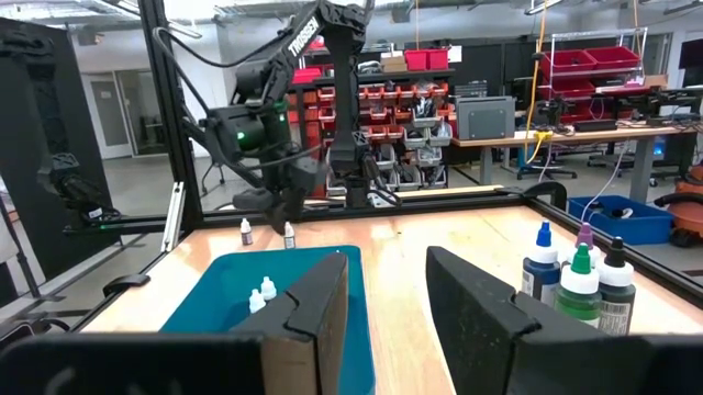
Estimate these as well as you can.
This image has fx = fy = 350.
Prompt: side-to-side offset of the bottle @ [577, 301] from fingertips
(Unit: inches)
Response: My estimate is 6.9 in to the right.

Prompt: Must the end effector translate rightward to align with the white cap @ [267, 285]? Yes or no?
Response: No.

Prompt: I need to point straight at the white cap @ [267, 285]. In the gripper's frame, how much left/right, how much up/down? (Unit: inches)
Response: It's 4.9 in to the left and 8.1 in down in the gripper's frame.

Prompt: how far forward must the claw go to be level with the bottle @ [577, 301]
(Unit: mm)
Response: Estimated 149 mm.

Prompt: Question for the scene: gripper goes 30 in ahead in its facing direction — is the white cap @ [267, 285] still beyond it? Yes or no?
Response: No.

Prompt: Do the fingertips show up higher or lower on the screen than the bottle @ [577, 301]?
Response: In the picture, the fingertips appear higher than the bottle @ [577, 301].

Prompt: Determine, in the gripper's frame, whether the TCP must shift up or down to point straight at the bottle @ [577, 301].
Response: To aim directly at the bottle @ [577, 301], the end effector must shift, in its own frame, down.

